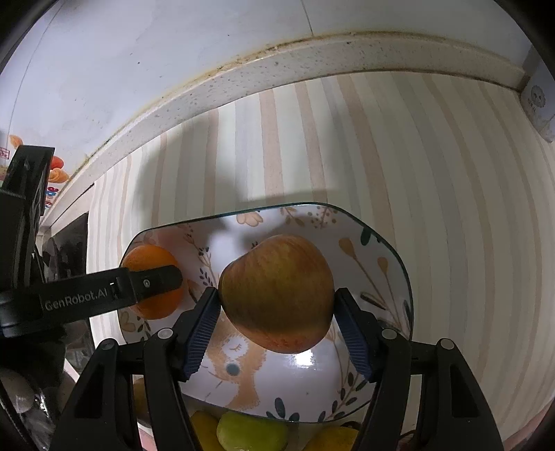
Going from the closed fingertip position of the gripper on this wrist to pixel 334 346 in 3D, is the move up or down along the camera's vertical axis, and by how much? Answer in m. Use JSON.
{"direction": "down", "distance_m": 0.041}

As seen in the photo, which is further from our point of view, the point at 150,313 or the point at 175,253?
the point at 175,253

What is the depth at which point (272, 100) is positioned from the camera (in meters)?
0.185

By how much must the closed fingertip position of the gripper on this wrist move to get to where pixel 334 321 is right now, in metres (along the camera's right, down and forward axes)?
(0.040, 0.022, 0.007)

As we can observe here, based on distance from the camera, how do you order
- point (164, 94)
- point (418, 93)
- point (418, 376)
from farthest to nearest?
point (164, 94) → point (418, 93) → point (418, 376)

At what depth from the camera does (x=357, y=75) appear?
0.522 ft

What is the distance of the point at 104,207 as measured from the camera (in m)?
0.268

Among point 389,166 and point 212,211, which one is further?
point 212,211

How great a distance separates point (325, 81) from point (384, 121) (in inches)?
2.93

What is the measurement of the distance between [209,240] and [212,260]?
0.017 m

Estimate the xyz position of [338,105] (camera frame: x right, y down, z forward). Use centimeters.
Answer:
(5.6, -11.8, 16.3)

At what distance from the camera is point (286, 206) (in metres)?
0.137

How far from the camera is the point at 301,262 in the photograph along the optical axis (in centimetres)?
9.2

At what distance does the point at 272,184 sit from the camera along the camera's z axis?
173mm

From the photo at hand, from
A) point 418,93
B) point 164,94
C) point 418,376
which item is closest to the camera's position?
point 418,376

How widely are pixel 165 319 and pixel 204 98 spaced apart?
0.238 m

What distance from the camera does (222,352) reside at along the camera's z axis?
16.1cm

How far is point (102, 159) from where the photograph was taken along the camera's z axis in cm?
24.5

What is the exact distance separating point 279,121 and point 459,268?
0.648ft

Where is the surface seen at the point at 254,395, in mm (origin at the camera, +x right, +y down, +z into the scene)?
(-17, 128, 137)

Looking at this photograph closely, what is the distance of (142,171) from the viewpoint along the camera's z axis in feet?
0.782

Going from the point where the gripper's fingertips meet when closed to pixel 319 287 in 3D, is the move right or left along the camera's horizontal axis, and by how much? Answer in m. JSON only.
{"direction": "right", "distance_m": 0.018}

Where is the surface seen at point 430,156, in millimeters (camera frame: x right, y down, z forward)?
(126, -65, 133)

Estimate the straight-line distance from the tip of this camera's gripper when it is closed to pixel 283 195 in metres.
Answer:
0.079

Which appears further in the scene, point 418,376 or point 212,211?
point 212,211

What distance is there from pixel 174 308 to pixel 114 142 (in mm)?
251

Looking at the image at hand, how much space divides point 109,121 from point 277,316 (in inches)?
12.15
